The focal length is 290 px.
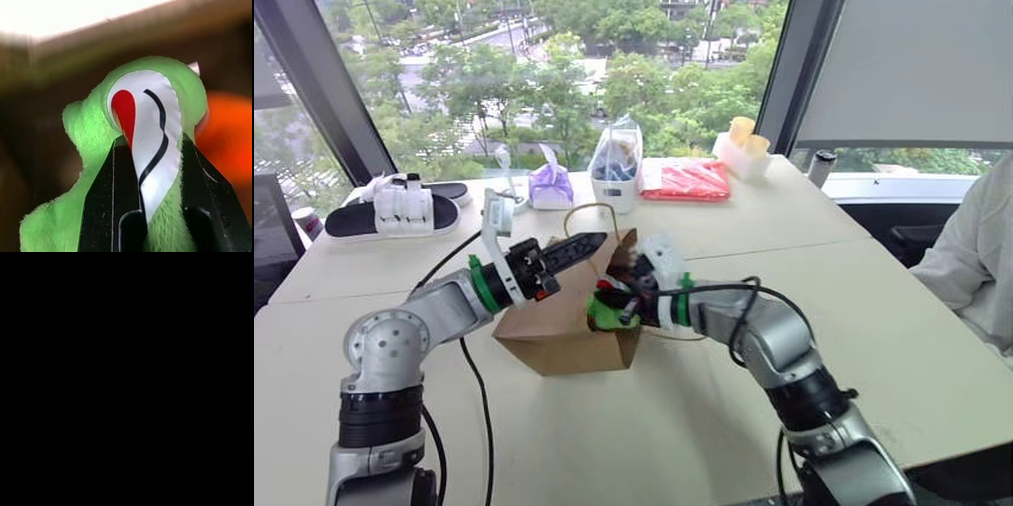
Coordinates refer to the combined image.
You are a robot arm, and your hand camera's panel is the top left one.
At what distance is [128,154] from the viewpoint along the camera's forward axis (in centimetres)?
7.2

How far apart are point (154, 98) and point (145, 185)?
2.5 centimetres

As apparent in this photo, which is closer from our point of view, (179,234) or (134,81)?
(179,234)

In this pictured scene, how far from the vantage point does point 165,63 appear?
3.93 inches

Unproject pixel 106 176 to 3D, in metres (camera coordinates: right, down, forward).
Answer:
(-0.005, 0.012, 0.069)

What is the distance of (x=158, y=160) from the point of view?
67 mm

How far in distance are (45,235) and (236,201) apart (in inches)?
2.73

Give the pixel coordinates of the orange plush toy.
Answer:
(239,134)

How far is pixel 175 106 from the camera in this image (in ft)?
0.247

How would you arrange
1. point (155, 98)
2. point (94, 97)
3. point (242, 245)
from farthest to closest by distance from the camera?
point (94, 97), point (155, 98), point (242, 245)

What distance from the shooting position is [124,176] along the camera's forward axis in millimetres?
67

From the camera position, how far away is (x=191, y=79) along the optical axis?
0.103 metres

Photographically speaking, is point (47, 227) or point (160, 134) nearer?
point (160, 134)

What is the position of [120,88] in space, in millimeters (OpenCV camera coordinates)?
(-2, -12, 92)

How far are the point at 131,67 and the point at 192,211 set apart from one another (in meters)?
0.058

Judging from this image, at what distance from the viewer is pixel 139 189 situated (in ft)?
0.213

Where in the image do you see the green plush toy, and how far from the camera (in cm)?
(78, 131), 11.6 cm

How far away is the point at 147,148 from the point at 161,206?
1.4cm

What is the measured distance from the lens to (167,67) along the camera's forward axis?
9.7cm
